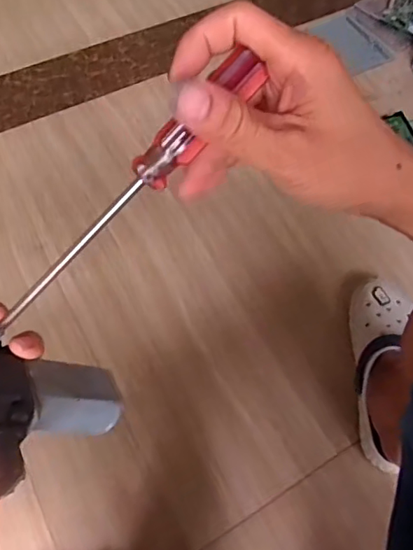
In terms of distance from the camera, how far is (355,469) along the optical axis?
0.766 meters

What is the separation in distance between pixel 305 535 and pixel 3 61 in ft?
3.357

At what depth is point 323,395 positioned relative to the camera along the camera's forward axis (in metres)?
0.809

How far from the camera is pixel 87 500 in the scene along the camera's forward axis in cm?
73.0

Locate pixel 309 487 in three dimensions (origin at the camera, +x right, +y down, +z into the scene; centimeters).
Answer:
(14.2, 28.9, 76.0)

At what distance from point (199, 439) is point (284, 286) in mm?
281

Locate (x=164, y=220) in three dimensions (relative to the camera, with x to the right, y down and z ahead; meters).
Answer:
(-0.072, -0.096, 0.942)

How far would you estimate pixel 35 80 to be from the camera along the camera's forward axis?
1068mm

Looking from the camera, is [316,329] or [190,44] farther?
[316,329]

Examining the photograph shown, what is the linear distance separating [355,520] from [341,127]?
64.7 centimetres

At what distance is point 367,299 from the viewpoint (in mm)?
813

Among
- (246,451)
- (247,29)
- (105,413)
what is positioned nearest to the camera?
(247,29)

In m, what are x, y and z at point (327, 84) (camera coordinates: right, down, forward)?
(0.056, -0.089, 0.242)

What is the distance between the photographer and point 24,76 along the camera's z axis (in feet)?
3.530

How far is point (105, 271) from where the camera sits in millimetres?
888

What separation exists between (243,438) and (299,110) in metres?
0.619

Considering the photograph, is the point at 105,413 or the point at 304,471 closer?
the point at 105,413

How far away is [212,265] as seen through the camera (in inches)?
35.68

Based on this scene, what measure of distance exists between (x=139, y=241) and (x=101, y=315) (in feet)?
0.478

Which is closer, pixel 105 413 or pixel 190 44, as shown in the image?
pixel 190 44

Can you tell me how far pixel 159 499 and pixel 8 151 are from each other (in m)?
0.653

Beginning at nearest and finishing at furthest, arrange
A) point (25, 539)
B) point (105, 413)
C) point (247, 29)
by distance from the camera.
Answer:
point (247, 29), point (105, 413), point (25, 539)

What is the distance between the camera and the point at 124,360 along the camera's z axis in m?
0.830
